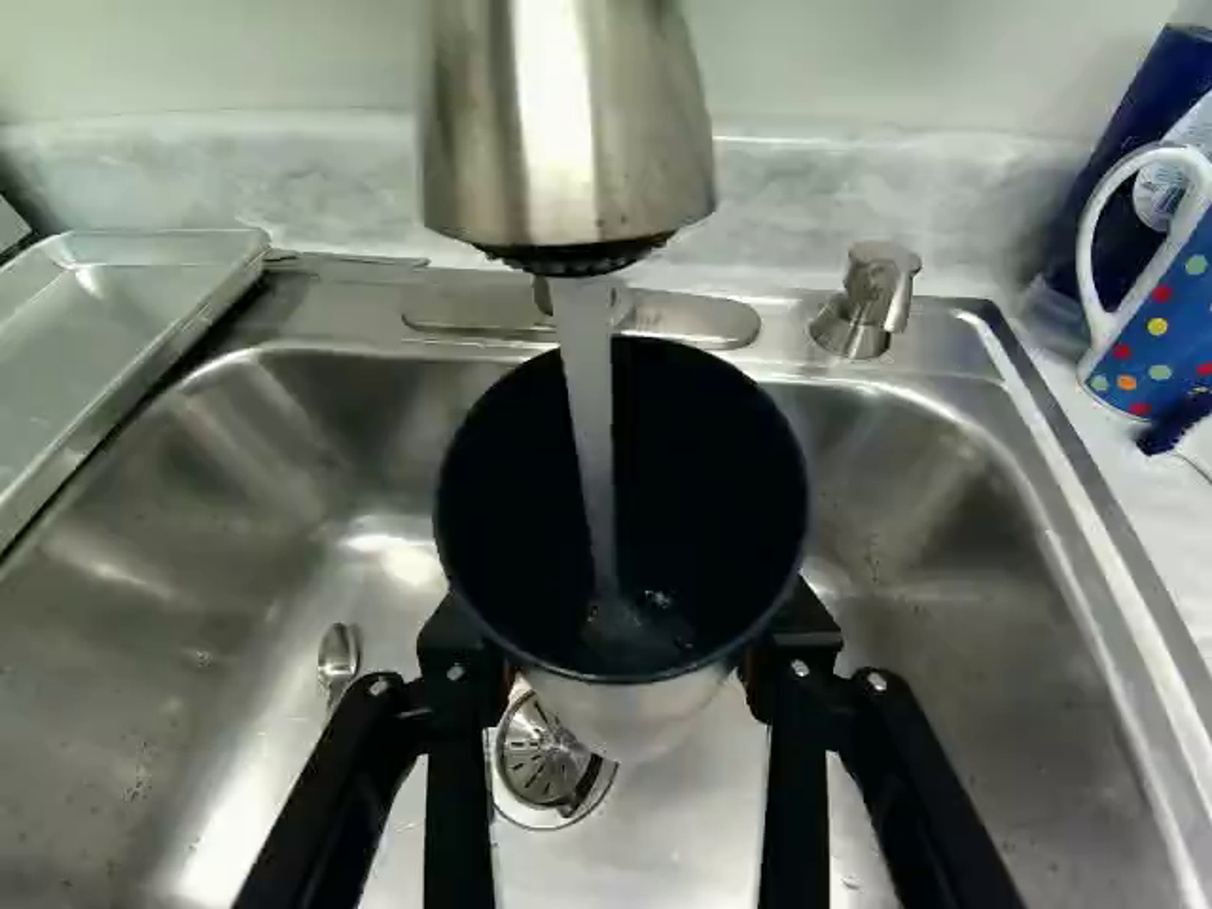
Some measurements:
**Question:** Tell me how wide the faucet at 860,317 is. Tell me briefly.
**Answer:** Looks like 4.6 centimeters.

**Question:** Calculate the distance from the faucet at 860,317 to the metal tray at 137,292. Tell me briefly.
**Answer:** Estimated: 55.8 centimeters.

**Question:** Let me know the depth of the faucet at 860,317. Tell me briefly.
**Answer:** I'd say 29.5 centimeters.

